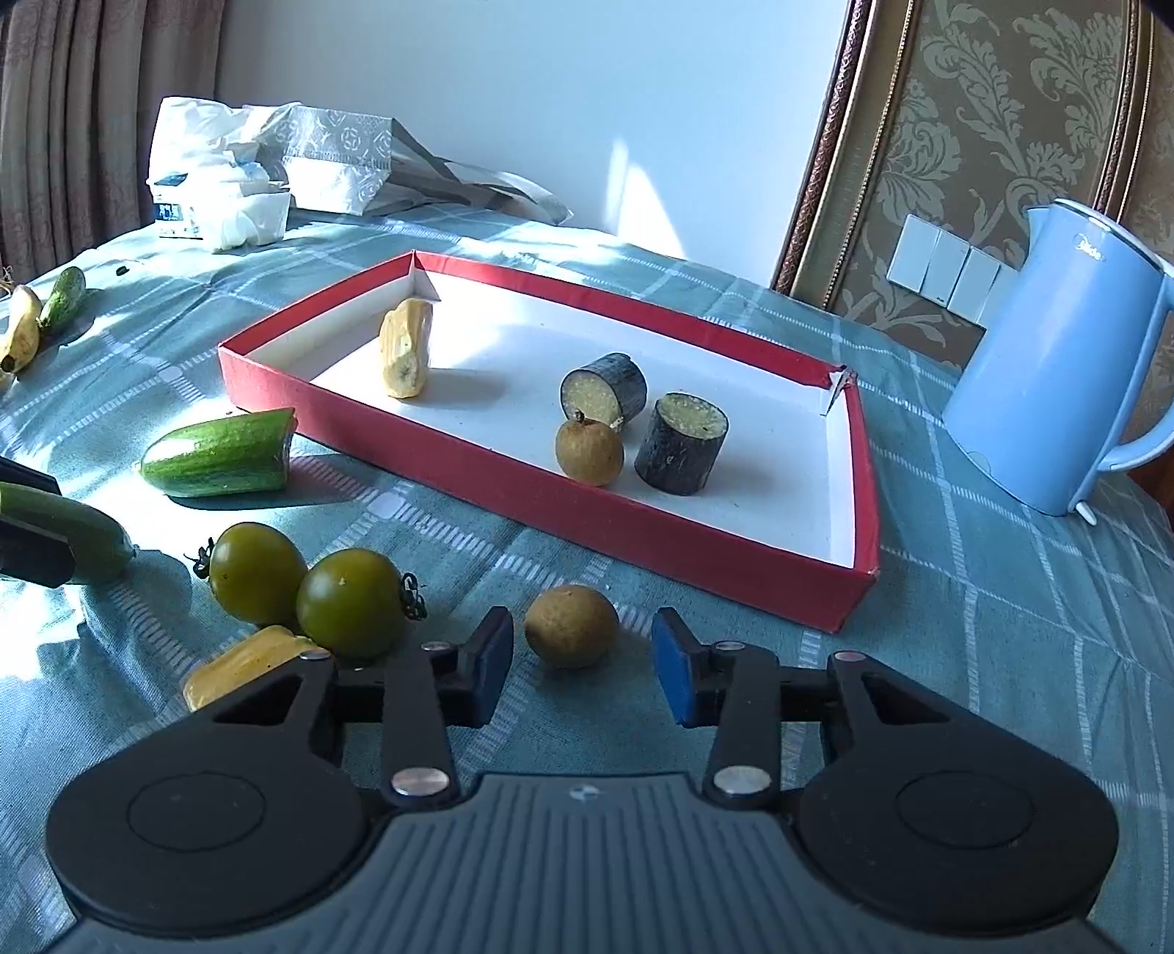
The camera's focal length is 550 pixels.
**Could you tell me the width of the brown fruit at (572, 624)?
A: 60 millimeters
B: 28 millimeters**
B

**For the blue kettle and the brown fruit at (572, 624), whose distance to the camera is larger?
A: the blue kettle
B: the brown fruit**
A

